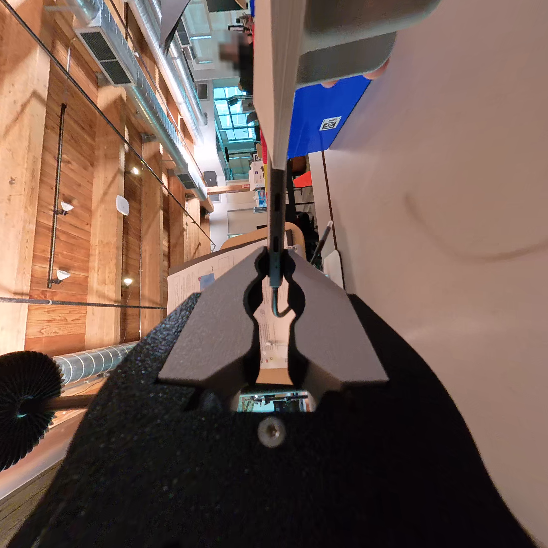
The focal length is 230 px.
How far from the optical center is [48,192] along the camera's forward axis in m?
2.75

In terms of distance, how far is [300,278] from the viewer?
10.6cm

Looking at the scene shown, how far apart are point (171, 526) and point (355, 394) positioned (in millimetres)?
46

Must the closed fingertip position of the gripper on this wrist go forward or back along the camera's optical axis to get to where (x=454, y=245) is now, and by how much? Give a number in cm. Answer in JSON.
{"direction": "forward", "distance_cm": 3.7}

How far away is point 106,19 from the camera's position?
2694 mm

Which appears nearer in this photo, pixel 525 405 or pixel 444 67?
pixel 525 405

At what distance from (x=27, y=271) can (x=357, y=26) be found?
300.4cm

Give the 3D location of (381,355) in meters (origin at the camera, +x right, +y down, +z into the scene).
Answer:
(0.034, 0.025, 0.072)

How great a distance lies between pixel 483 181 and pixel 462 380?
0.517ft

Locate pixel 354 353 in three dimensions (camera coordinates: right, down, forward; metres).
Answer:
(0.025, 0.025, 0.072)

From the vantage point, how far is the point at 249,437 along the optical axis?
0.05 metres

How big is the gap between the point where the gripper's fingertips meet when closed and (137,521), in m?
0.13

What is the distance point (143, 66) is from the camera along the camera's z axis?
4.62 meters

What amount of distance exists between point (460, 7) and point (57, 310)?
3780 mm

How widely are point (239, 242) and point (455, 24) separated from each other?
0.47 meters

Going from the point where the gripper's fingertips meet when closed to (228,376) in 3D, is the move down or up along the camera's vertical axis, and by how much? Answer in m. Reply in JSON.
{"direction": "down", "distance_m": 0.044}

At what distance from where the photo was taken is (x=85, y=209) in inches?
129.10

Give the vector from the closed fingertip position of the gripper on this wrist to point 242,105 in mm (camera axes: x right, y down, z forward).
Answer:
(-636, -3378, 4483)

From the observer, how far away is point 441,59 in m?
0.19

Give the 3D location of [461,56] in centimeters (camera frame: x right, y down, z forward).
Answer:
(13.7, -15.9, 16.8)

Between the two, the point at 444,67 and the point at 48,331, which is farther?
the point at 48,331

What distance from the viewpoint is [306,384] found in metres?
0.07

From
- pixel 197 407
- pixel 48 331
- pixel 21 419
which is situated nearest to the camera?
pixel 197 407

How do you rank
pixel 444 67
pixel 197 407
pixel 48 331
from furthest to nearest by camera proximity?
pixel 48 331 → pixel 444 67 → pixel 197 407

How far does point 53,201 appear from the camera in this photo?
2.80 metres

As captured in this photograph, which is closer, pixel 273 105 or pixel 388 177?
pixel 273 105

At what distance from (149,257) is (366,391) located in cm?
514.0
